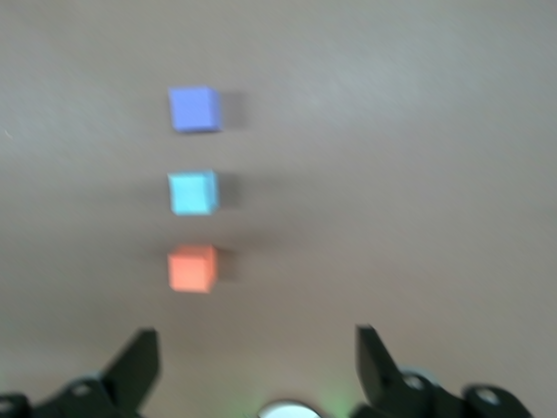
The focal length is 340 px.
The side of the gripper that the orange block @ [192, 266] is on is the left.
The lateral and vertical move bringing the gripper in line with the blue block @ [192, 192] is 123 millimeters left and 45 millimeters up.
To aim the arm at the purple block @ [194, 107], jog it 113 millimeters left and 172 millimeters up.
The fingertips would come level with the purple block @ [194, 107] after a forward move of 357 millimeters.
